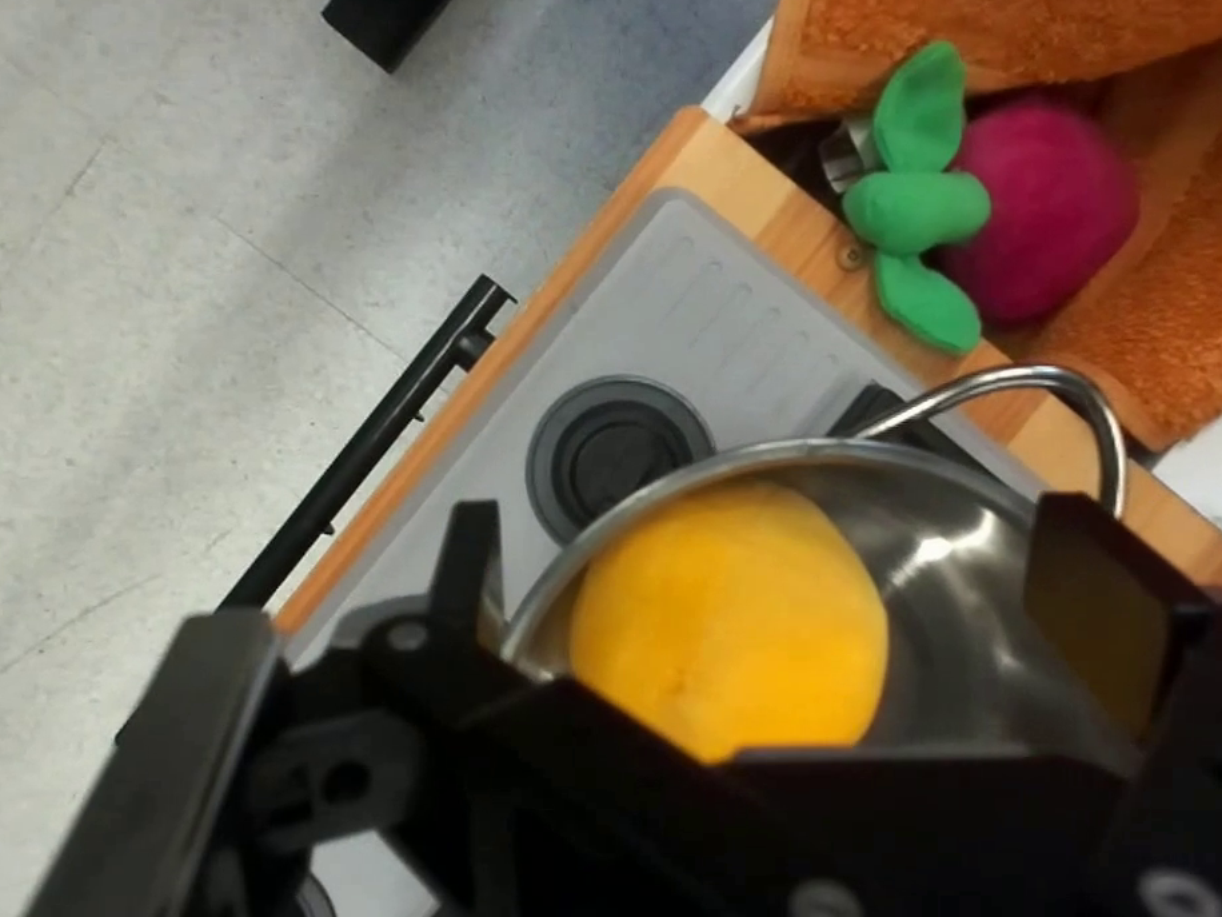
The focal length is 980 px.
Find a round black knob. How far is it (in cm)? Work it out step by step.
Location: (623, 453)
Edges: (527, 492), (680, 398)
Apparent span = sqrt((680 - 527)^2 + (492 - 398)^2) = 180 px
Real span ≈ 4.6 cm
Distance from the camera = focal length * real span / apparent span = 980 * 4.6 / 180 = 25.0 cm
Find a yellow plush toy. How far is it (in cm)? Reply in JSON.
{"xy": [725, 613], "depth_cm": 18.2}
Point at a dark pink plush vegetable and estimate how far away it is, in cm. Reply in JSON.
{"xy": [1043, 210], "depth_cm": 26.8}
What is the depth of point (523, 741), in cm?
8.8
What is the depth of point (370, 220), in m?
0.798
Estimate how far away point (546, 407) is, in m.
0.255
